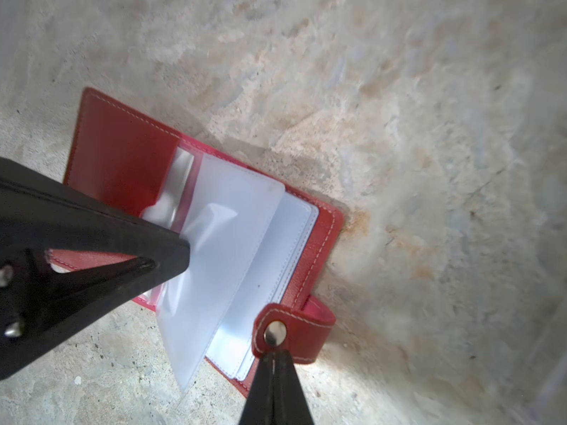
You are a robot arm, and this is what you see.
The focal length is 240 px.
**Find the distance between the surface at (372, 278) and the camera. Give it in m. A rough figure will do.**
0.11 metres

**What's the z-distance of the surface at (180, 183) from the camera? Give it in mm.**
132 millimetres

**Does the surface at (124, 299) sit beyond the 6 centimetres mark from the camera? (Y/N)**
Y

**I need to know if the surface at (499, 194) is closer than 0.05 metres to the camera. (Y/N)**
N

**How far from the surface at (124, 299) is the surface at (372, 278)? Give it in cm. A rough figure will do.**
12 centimetres

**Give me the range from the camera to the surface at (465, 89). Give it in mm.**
104 millimetres

